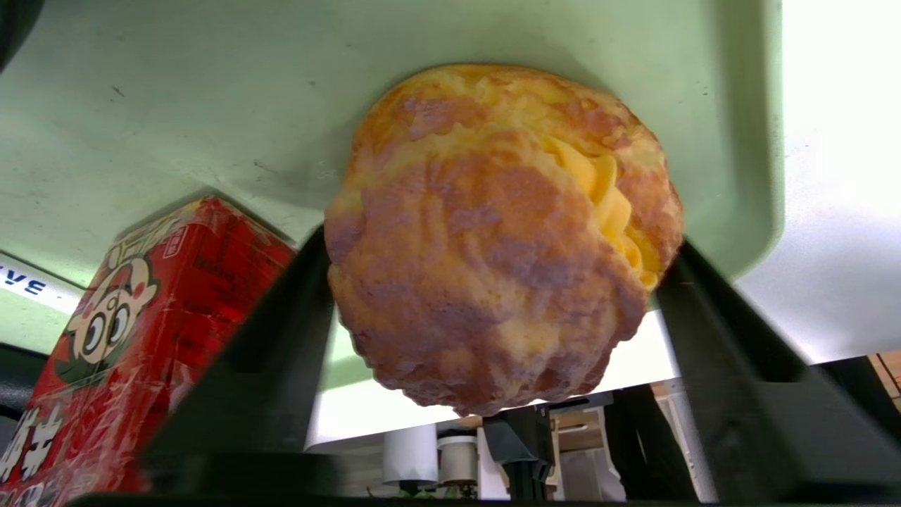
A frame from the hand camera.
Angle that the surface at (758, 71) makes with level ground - 73°
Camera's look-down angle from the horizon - 34°
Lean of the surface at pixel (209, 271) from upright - 2°
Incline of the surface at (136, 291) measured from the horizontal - 89°
